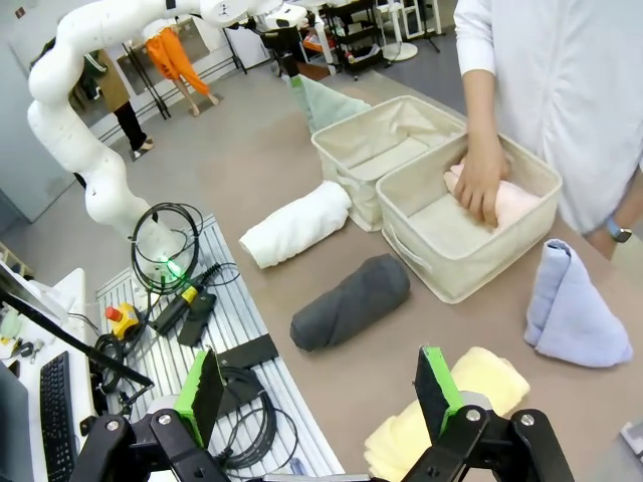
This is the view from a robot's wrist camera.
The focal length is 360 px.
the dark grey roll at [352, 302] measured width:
8.5 cm
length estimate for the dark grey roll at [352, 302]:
21.5 cm
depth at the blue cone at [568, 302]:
41.1 cm
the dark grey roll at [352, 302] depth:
56.6 cm
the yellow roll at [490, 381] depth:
43.7 cm
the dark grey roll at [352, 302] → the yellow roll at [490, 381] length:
24.3 cm
